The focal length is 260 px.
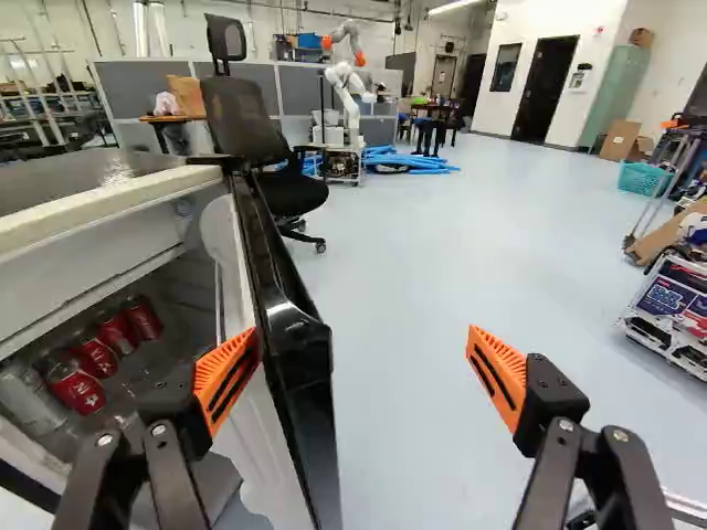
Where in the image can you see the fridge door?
[304,387]

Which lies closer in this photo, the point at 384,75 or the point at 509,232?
the point at 509,232

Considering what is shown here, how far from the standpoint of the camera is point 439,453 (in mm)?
810

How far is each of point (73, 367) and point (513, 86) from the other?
8.509m

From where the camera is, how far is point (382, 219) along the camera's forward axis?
232.3cm

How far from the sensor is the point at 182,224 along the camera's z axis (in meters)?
0.509

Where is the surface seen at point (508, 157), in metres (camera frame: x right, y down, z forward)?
(2.712, -2.224, 4.907)

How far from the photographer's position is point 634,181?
127.49 inches

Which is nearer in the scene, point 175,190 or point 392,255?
point 175,190

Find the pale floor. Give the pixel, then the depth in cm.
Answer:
(421,287), 151.3 cm

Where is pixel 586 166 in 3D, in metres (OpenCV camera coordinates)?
(3.877, -1.916, 4.522)

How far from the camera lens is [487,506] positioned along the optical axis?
70.3cm

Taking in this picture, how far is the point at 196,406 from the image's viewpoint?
0.114 m

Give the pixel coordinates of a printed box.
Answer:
[674, 298]

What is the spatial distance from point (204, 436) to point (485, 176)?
424.6cm

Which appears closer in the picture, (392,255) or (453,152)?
(392,255)

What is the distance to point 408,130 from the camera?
5.336 metres

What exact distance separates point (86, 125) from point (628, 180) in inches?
317.44

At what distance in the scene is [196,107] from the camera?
7.909ft

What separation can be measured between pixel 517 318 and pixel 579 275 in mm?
742

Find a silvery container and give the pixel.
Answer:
[28,400]

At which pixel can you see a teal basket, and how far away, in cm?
(644, 177), 314.4 cm

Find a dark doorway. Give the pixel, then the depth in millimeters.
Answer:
[542, 88], 5757 millimeters
